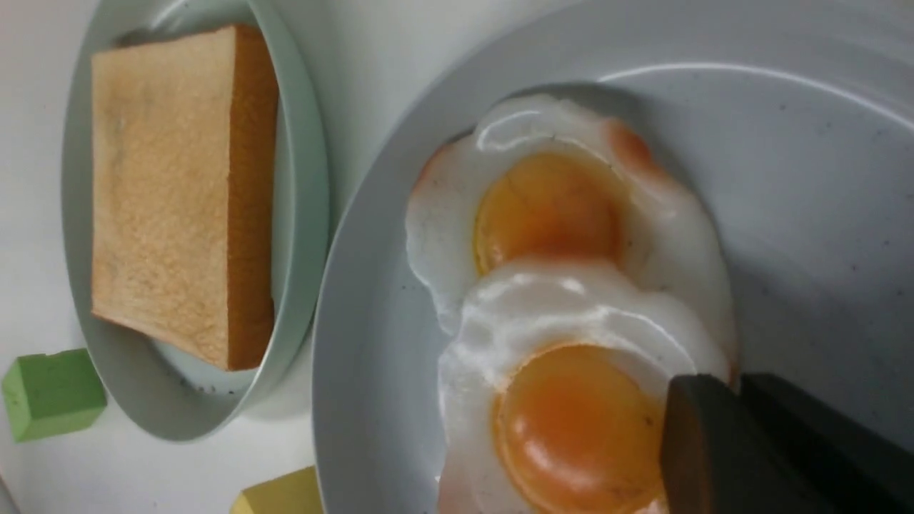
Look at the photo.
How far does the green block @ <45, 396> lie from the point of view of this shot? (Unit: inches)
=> 12.9 inches.
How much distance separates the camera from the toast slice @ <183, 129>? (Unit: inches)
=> 9.2 inches.
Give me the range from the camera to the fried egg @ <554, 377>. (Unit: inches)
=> 5.1 inches.
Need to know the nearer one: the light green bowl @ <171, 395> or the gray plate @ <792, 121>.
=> The gray plate.
